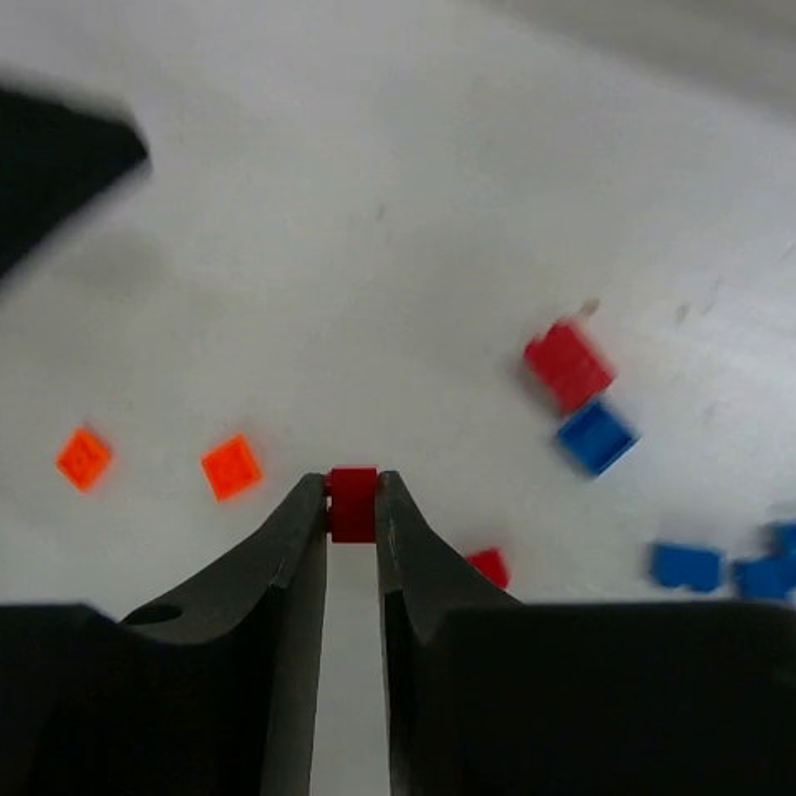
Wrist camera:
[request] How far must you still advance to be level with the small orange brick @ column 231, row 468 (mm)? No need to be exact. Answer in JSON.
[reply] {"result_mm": 43}
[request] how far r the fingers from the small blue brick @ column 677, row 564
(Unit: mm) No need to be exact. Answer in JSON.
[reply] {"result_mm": 92}
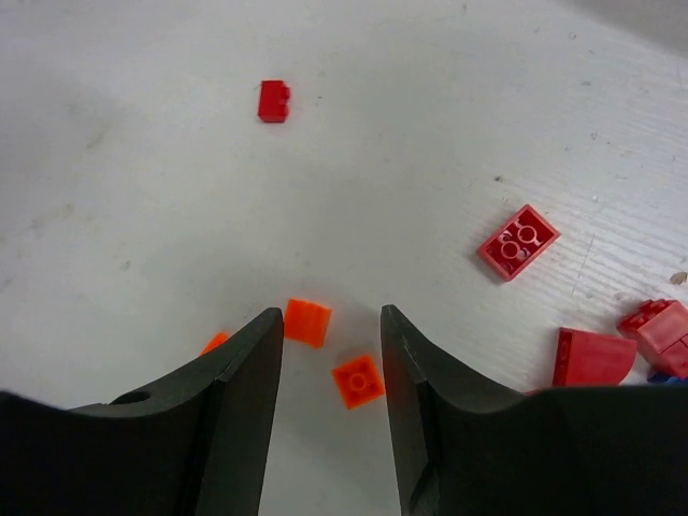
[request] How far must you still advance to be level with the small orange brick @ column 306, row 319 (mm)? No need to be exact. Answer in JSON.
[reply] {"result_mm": 8}
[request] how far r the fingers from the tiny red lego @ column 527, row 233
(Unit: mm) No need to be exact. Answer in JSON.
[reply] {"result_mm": 75}
